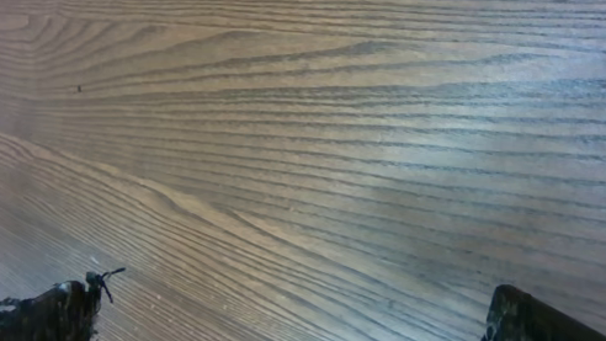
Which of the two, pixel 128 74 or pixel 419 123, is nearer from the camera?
pixel 419 123

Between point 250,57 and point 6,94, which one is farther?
point 6,94

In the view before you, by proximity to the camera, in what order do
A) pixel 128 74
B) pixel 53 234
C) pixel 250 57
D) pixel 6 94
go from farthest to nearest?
1. pixel 6 94
2. pixel 53 234
3. pixel 128 74
4. pixel 250 57

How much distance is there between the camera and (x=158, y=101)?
30.4cm

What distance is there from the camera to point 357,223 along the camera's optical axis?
0.231 m

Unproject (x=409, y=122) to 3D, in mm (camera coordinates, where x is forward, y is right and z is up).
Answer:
(216, 57, 26)

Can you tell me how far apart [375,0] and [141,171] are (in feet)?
0.705

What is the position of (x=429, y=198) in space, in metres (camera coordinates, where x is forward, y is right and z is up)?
(0.212, 0.066, -0.015)

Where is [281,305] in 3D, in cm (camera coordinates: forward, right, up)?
(25.6, -1.4, -8.6)

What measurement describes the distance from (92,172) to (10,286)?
7.12 inches

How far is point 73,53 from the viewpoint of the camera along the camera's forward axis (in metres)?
0.353

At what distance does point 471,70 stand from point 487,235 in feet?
0.272

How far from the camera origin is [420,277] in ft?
0.706

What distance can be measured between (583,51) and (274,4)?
172 mm

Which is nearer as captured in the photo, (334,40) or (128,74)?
(334,40)

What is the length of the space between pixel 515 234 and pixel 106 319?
0.318 metres

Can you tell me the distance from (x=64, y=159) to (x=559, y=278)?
0.384m

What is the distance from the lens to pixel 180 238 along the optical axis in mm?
295

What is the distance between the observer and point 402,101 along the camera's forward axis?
21.7 centimetres

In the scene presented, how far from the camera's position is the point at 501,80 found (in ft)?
0.639

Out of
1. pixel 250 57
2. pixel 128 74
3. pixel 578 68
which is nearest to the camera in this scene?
pixel 578 68

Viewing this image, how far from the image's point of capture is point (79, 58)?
34.9 cm

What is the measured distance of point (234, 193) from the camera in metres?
0.271
